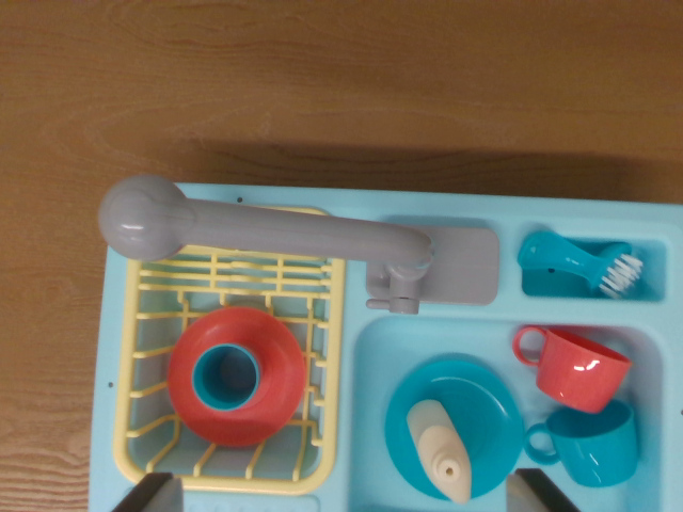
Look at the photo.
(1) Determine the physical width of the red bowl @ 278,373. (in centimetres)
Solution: Roughly 10 cm.
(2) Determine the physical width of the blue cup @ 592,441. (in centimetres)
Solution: Roughly 5 cm.
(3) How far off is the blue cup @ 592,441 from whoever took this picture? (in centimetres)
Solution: Roughly 42 cm.
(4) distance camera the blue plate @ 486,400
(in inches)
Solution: Roughly 19 in.
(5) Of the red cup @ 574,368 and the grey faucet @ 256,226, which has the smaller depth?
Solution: The grey faucet.
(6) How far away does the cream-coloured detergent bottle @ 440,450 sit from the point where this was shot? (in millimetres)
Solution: Roughly 383 mm.
